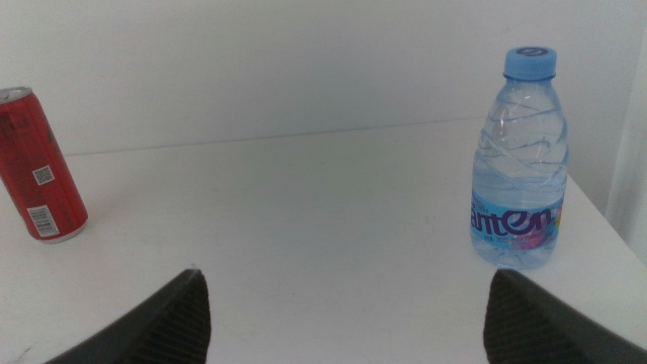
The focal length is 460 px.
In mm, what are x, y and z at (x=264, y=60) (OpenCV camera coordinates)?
(-77, -156, 594)

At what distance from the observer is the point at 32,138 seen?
1.360 ft

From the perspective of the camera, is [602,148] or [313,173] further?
[602,148]

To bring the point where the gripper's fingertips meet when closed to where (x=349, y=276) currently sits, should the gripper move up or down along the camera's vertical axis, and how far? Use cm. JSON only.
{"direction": "down", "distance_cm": 4.6}

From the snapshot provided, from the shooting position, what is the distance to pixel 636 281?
0.33 meters

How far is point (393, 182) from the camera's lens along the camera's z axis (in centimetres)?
49.6

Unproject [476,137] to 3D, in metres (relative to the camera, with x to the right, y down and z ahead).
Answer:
(0.193, -0.055, 0.578)

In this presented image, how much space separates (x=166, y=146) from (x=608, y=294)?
0.56 m

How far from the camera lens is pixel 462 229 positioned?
41.0 cm

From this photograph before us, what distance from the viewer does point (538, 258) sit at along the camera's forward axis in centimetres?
34.5

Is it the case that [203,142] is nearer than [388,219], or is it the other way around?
[388,219]

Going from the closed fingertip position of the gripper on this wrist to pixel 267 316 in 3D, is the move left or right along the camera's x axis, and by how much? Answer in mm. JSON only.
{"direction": "left", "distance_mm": 48}

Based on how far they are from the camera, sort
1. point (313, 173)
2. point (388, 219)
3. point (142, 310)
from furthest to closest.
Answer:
point (313, 173) > point (388, 219) > point (142, 310)

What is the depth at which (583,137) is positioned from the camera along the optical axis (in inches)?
24.68

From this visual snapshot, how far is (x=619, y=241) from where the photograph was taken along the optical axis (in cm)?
37.3

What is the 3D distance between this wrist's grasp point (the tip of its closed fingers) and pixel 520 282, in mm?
41

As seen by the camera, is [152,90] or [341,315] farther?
[152,90]

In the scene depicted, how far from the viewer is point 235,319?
0.34 meters

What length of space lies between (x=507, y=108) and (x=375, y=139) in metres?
0.30

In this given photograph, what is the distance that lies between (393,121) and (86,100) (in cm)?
42.5

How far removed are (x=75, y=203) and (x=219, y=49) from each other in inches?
10.16

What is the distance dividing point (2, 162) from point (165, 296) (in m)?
0.41

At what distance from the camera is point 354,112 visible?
626mm

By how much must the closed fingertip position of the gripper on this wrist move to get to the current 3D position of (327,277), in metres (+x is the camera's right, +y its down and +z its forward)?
(-0.004, 0.047, 0.254)

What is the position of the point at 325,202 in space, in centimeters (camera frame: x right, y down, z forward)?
(0.1, 2.3, 47.2)

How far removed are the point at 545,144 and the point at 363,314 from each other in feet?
0.56

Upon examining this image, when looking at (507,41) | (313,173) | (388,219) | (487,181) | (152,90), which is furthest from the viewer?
(152,90)
